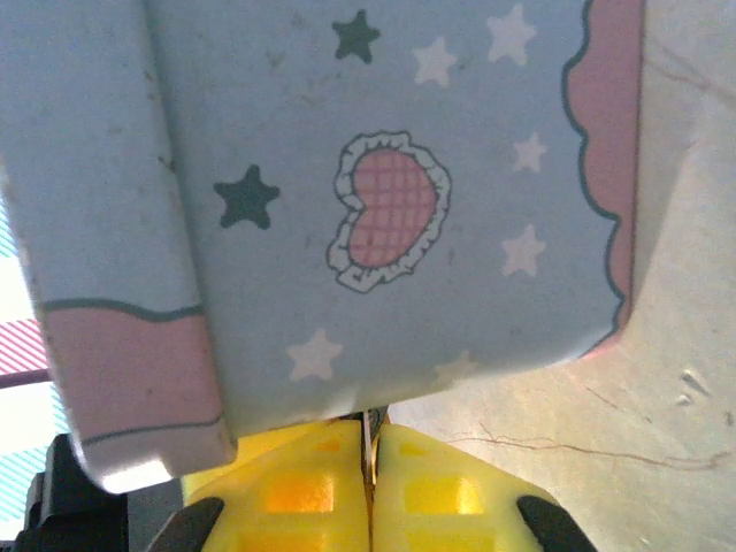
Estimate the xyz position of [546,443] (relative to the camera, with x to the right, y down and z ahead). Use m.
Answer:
(0.038, 0.034, 0.093)

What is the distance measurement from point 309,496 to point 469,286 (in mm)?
42

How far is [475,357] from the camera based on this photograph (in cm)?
6.4

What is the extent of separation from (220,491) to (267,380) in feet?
0.07

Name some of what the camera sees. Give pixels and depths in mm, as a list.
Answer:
- key (369, 428): 85 mm

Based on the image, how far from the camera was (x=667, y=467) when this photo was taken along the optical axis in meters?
0.07

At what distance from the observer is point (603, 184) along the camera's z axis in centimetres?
6.0

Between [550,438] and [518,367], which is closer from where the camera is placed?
[518,367]

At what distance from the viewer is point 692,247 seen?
57 millimetres

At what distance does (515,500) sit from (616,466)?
2.5 centimetres

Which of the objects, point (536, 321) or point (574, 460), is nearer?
point (536, 321)

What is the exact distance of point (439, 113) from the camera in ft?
0.17

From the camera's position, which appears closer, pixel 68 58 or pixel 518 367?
pixel 68 58

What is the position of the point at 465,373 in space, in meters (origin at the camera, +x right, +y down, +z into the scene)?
(0.015, 0.014, 0.065)

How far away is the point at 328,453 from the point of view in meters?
0.08

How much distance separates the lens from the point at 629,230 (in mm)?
63

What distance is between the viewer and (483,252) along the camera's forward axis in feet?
0.20

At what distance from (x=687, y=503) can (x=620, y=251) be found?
0.120 feet
